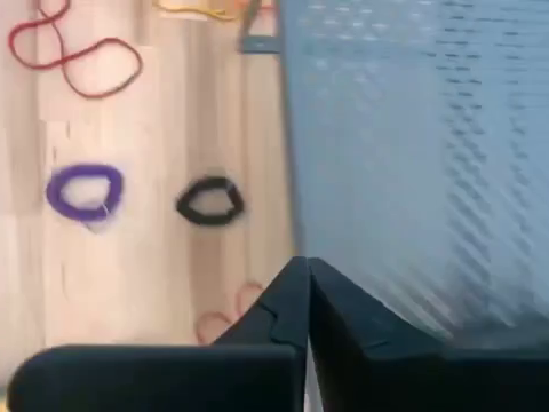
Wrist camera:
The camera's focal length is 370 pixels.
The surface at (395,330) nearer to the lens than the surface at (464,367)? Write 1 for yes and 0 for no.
0
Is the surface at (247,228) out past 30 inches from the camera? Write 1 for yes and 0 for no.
0
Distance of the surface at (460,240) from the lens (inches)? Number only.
8.2
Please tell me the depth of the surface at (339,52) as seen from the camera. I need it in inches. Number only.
7.9
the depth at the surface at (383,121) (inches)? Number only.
8.1
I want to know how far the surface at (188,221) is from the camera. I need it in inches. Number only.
12.2
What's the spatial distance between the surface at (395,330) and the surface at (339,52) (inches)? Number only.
6.8
